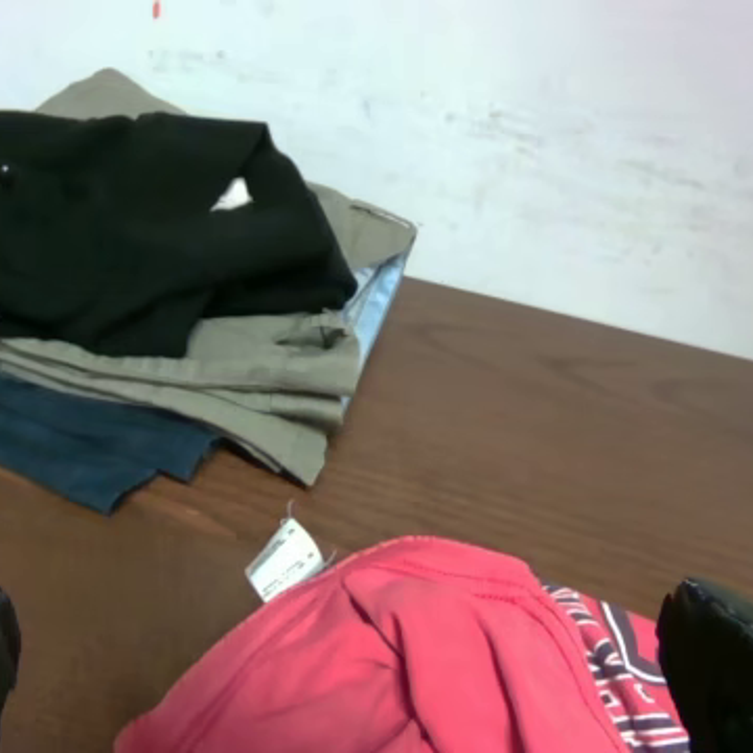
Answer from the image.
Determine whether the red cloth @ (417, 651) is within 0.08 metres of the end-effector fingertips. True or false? False.
